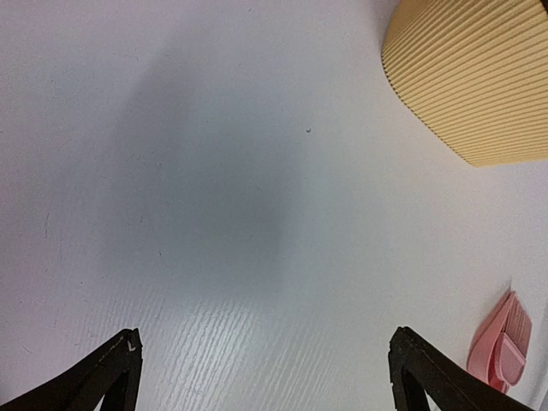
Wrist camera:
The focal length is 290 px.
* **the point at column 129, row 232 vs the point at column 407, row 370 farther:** point at column 129, row 232
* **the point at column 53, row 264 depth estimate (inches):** 6.6
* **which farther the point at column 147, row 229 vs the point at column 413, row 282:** point at column 413, row 282
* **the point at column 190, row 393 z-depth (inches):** 7.2
